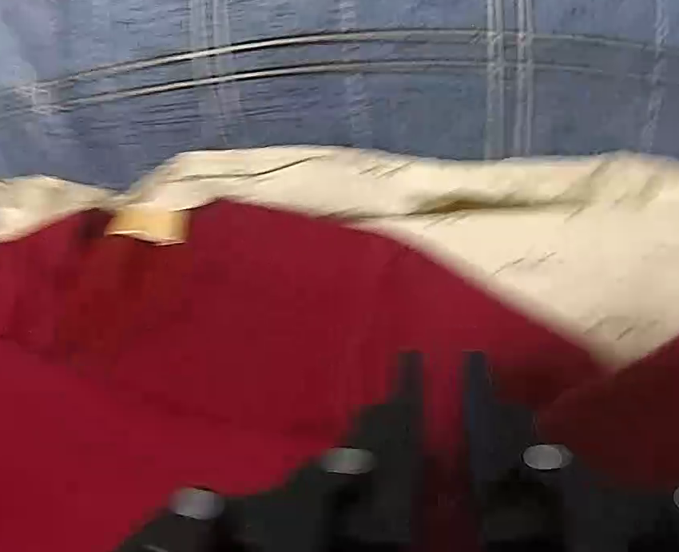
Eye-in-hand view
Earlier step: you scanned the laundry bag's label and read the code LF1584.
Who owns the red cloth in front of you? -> Can't tell from the photo.
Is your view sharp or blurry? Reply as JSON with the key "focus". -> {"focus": "blurry"}
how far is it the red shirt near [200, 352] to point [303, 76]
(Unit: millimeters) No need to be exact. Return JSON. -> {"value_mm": 141}
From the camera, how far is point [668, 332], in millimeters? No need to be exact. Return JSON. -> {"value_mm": 152}
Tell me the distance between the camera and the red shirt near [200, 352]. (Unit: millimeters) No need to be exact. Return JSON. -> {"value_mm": 196}
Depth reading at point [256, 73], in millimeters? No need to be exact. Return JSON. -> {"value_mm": 238}
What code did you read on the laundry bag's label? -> LF1584
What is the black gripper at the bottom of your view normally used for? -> Grasping and holding objects
